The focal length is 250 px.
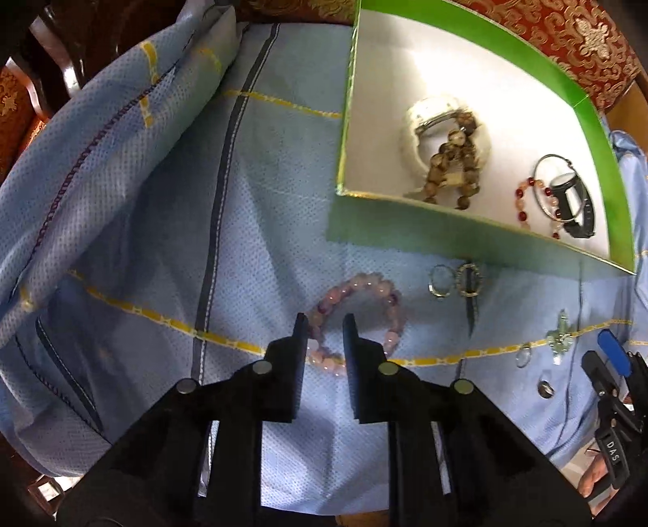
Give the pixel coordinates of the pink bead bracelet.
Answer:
(381, 288)

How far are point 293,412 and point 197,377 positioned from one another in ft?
0.25

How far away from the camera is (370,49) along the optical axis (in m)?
0.16

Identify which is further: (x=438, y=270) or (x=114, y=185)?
(x=438, y=270)

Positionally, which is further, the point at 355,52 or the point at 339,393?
the point at 339,393

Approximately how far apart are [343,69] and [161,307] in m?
0.21

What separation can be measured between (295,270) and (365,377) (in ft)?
0.24

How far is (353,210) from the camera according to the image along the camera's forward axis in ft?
0.28

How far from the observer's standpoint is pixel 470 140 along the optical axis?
0.13 m

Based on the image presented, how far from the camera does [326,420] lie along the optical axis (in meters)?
0.12

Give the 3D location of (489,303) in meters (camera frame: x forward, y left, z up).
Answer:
(0.142, -0.113, -0.031)

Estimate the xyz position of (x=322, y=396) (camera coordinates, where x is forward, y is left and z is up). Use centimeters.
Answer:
(12.6, 0.0, -7.8)

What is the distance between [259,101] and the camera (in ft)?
0.47

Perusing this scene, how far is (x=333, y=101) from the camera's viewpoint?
0.502 ft

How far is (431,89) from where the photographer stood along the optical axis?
0.16m

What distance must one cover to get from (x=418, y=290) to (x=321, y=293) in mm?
58

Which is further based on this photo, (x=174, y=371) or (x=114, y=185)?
(x=174, y=371)

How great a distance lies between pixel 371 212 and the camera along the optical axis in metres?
0.08
